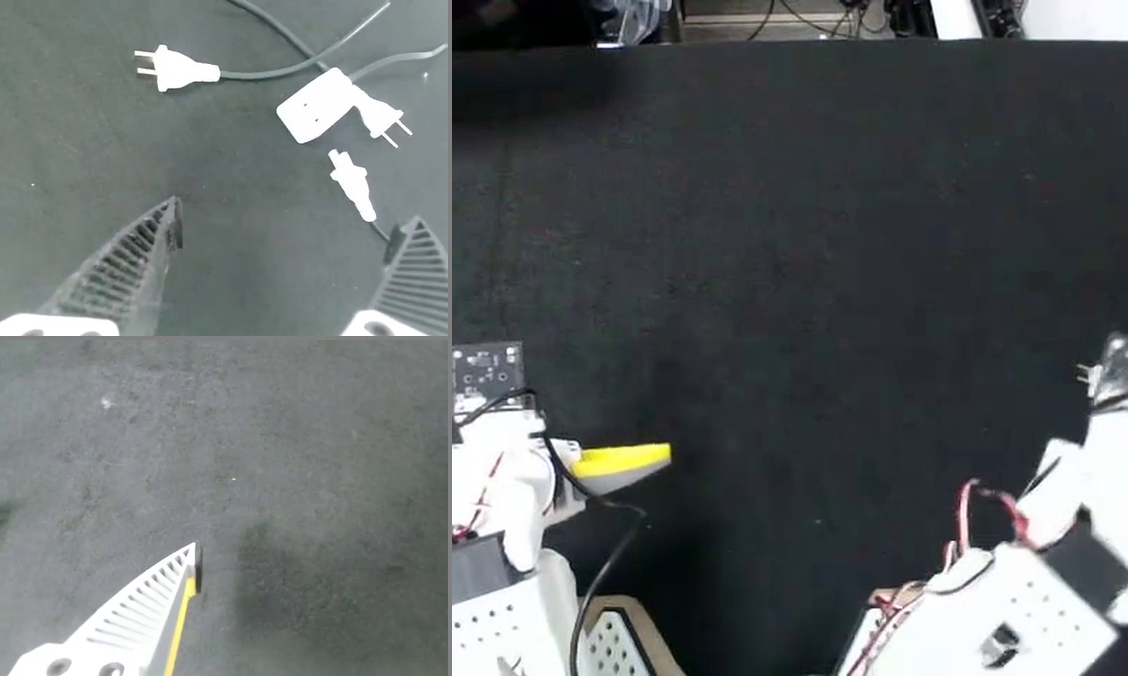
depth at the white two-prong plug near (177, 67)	0.207 m.
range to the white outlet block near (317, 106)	0.230 m.
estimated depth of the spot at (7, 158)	0.173 m.
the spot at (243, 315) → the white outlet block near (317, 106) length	0.137 m.
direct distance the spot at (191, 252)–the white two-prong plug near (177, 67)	0.109 m.
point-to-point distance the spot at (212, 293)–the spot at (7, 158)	0.130 m.
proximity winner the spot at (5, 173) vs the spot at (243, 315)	The spot at (5, 173).
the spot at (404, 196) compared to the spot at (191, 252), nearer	The spot at (191, 252).
